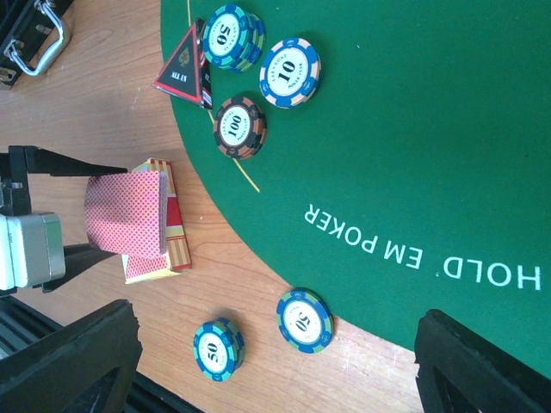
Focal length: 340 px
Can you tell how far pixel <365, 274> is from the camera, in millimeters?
Approx. 188 mm.
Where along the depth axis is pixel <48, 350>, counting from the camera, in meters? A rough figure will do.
Approx. 0.06 m.
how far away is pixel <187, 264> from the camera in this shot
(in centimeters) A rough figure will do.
Approx. 27 cm.
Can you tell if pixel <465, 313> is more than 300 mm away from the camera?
No.
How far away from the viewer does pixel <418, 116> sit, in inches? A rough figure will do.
Approx. 7 in.
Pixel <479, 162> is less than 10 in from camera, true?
Yes.
